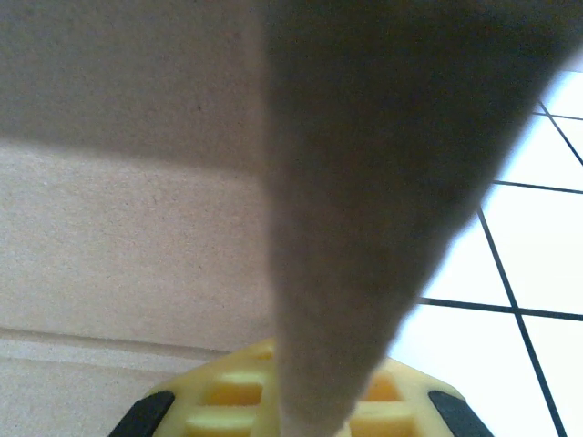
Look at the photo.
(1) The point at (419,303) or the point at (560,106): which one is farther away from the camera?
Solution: point at (560,106)
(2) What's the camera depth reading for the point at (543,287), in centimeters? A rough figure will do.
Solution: 19
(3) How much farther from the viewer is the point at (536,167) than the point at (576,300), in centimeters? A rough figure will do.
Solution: 7
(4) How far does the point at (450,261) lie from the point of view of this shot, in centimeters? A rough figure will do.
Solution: 20
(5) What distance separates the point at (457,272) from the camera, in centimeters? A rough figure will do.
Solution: 20
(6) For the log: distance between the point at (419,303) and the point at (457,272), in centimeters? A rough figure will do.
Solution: 3
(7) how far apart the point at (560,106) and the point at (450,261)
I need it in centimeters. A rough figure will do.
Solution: 24
